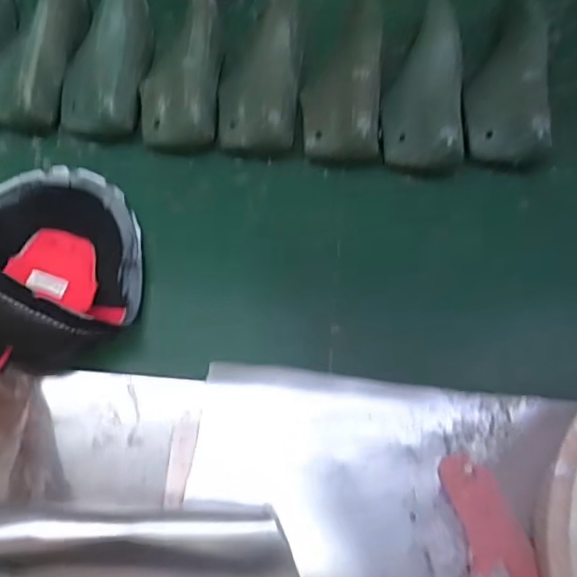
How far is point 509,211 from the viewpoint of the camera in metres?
0.62

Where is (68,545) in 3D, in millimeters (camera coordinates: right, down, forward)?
(-167, 194, 415)

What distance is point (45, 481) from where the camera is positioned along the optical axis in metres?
0.49

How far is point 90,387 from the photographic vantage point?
0.52 metres

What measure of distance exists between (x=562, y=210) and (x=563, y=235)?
27 mm

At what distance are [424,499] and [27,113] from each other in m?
0.58

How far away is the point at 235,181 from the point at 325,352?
0.746 ft

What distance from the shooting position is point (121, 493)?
19.00 inches

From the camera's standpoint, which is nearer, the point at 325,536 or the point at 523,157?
the point at 325,536

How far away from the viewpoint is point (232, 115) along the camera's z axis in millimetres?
633

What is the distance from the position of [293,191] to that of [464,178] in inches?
7.55

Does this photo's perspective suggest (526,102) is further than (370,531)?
Yes

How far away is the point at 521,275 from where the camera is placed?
62.0 centimetres

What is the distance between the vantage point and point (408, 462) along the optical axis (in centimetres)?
49.2

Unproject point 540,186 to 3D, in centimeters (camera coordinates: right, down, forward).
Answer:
(27.5, -11.1, 61.3)

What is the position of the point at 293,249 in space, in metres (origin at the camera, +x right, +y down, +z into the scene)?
(0.005, -0.044, 0.609)

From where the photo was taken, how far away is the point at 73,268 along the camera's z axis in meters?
0.55

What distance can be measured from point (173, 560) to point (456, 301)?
1.284 feet

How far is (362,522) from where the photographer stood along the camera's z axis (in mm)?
477

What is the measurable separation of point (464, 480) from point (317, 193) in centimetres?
32.9
